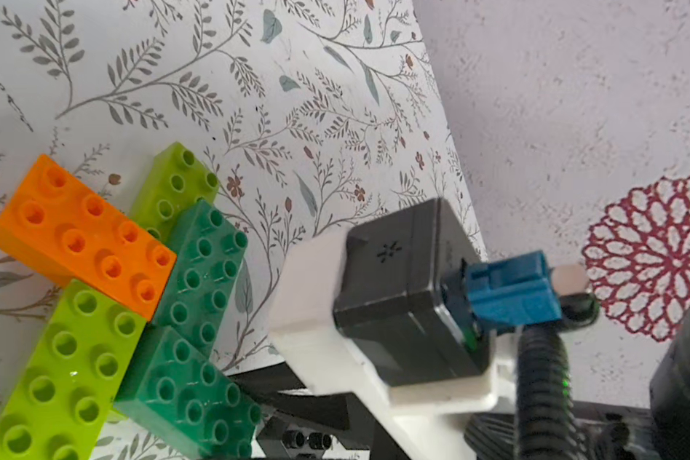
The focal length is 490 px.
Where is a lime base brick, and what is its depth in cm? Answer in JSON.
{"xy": [42, 438], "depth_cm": 16.7}
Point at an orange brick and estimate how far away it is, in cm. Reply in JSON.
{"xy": [57, 229], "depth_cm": 18.4}
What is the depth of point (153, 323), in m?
0.205
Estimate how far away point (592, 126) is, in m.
0.531
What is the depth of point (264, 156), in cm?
31.7
